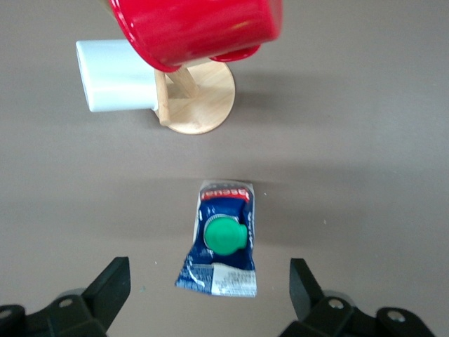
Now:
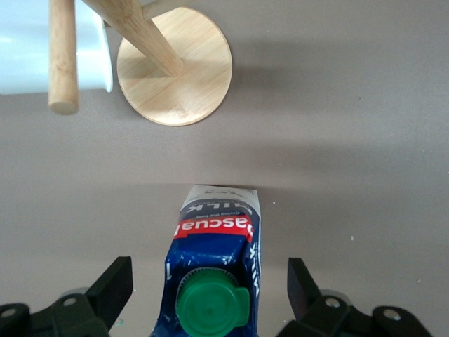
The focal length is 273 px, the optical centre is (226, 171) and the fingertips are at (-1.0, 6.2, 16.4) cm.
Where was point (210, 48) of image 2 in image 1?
[219, 78]
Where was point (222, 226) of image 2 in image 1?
[230, 194]
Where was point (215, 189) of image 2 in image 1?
[221, 180]
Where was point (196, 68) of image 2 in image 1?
[208, 92]
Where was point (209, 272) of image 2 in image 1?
[223, 217]
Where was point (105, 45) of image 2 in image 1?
[154, 82]
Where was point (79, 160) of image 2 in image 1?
[117, 159]
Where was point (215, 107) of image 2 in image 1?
[221, 121]
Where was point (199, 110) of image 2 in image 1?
[210, 123]
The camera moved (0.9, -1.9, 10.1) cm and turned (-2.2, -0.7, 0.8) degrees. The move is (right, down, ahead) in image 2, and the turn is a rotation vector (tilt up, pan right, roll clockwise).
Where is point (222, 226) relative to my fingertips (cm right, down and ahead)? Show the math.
Match in image 1: (230, 194)
Lens distortion: small
With the camera's turn undone = (230, 194) rotated by (2.2, 0.7, -0.8) degrees = (234, 183)
Disparity in y = 183 - 226 = -43 px
Pixels from centre = 183 - 171 = 12 px
Depth = (focal length * move down - pixels from centre * move ahead) / disparity = (273 * (-1.9) - 12 * 10.1) / (-43) = (-518.7 - 121.2) / (-43) = -639.9 / (-43) = 14.9 cm
Right of the camera = (x - centre x) * depth / focal length = (222 - 226) * 14.9 / 273 = -0.2 cm
Down from the camera = (y - centre y) * depth / focal length = (226 - 171) * 14.9 / 273 = 3.0 cm
Offset = (right, down, depth) - fingertips = (-0.2, 3.0, 14.9) - (-1.0, 6.2, 16.4) = (0.8, -3.2, -1.5) cm
Would closing now pinch that exact spot? no
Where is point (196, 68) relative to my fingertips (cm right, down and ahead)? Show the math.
Match in image 1: (208, 92)
Lens distortion: small
With the camera's turn undone = (208, 92) rotated by (2.2, 0.7, -0.8) degrees = (210, 81)
Disparity in x = 210 - 196 = 14 px
Pixels from centre = 210 - 226 = -16 px
Depth = (focal length * move right - pixels from centre * move ahead) / disparity = (273 * 0.9 - (-16) * 10.1) / 14 = (245.7 - (-161.6)) / 14 = 407.3 / 14 = 29.1 cm
Right of the camera ~ -3.3 cm
Down from the camera ~ -11.1 cm
Offset = (right, down, depth) - fingertips = (-3.3, -11.1, 29.1) - (-1.0, 6.2, 16.4) = (-2.3, -17.3, 12.7) cm
Would closing now pinch that exact spot? no
